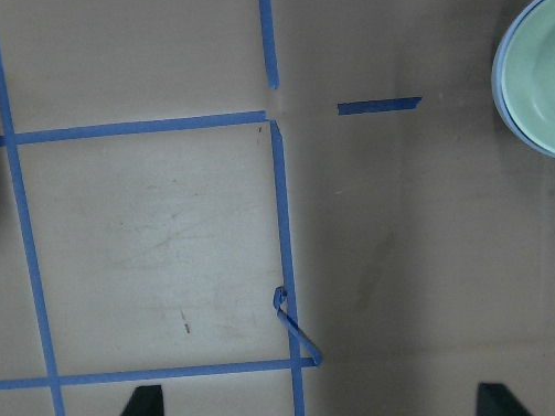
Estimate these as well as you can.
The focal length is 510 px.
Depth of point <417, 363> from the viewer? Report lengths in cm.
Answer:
49.6 cm
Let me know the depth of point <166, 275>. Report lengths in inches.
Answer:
19.1 in
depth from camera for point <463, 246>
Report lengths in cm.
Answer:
47.2 cm
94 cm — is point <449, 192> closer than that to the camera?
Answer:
yep
